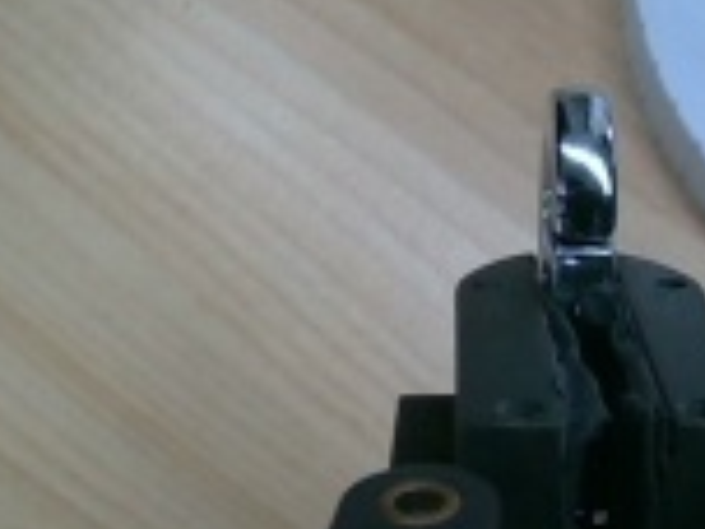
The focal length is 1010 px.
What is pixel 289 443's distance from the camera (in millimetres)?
199

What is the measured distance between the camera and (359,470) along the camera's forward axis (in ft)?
0.640

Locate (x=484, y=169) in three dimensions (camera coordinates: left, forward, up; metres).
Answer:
(-0.029, 0.215, 0.020)

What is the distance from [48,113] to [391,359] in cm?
9.5

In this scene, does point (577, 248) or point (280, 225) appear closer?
point (577, 248)

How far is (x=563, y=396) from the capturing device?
8.4cm

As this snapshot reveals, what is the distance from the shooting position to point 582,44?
22.4cm

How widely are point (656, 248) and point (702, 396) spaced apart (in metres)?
0.132

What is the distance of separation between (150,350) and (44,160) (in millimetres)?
51

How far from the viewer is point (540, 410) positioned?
0.081m

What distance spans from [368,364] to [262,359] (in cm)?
2.1

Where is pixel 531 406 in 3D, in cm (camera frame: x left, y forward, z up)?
(-1.5, 8.1, -1.2)

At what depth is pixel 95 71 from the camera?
9.23 inches

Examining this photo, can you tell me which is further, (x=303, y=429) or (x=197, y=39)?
(x=197, y=39)

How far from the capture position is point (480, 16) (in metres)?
0.230

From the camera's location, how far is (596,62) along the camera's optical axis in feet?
0.729

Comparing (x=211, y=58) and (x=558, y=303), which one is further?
(x=211, y=58)
